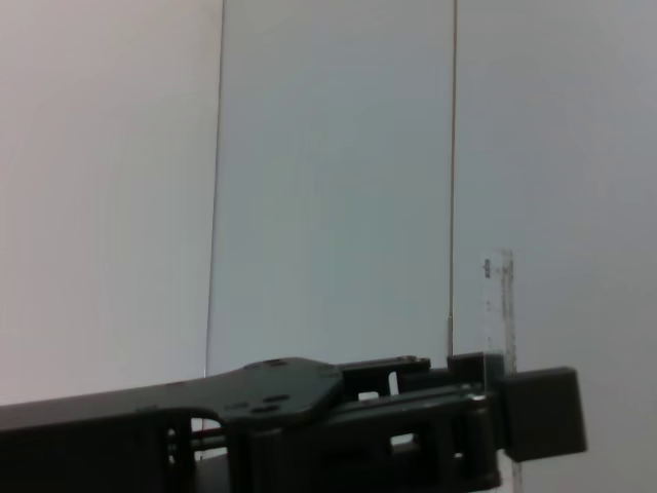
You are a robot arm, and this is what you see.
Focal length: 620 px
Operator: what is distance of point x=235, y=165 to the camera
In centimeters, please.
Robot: 78.3cm
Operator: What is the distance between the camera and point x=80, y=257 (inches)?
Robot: 27.2in
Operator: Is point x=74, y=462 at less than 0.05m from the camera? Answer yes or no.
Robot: no
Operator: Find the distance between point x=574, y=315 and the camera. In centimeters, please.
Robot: 45.2cm
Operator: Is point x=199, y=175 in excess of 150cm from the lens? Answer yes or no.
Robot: no
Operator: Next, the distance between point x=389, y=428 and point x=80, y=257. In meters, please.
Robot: 0.674m
